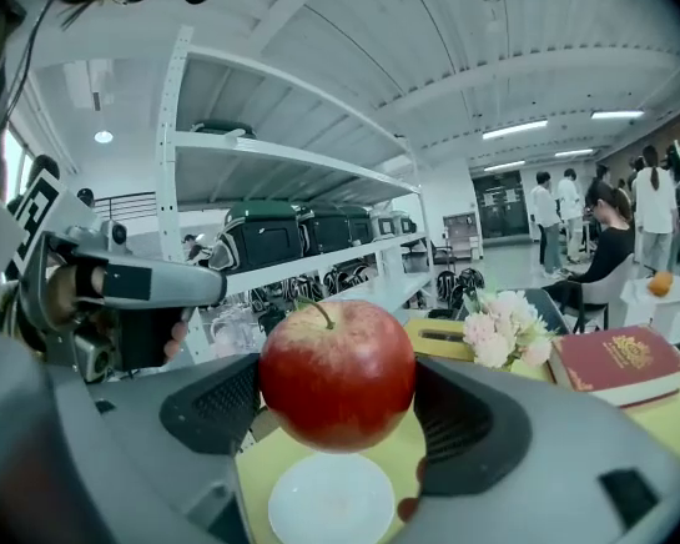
Comparing the apple @ (336,373) with the surface at (200,126), the object at greater depth is the surface at (200,126).
Relative to the camera, the surface at (414,432) sits at a depth of 24 cm.
Between the surface at (296,251) and the surface at (343,137), the object deeper in the scene is the surface at (343,137).
The camera sees the surface at (353,295) at a depth of 158 cm.
In the comparison between the surface at (286,387) and the surface at (466,238), the closer to the camera is the surface at (286,387).
The surface at (343,137) and the apple @ (336,373) sit about 160 cm from each other.
